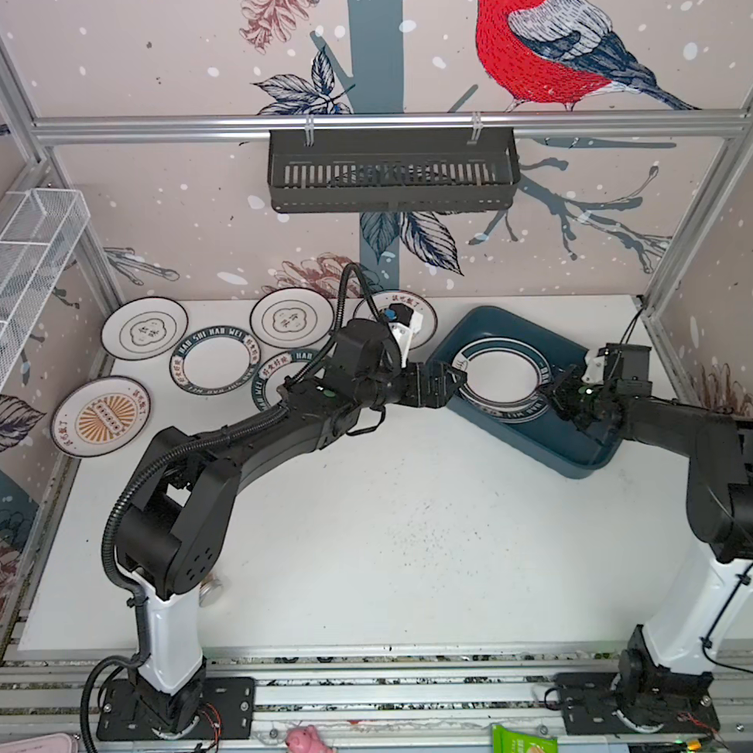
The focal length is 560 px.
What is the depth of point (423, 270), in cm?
121.1
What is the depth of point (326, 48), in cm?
88.1
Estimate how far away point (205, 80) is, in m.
0.908
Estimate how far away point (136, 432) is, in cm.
100.9
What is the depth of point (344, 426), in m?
0.703
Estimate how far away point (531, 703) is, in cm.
75.8
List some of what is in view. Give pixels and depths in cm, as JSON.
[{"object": "aluminium base rail", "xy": [380, 716], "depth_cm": 74.1}, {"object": "aluminium horizontal frame bar", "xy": [40, 124], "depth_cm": 93.5}, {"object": "pink plush toy", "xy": [305, 748], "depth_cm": 69.3}, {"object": "black hanging wire basket", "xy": [308, 171], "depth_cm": 95.3}]
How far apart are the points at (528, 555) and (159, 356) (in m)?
0.772
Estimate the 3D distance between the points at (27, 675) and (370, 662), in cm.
48.9
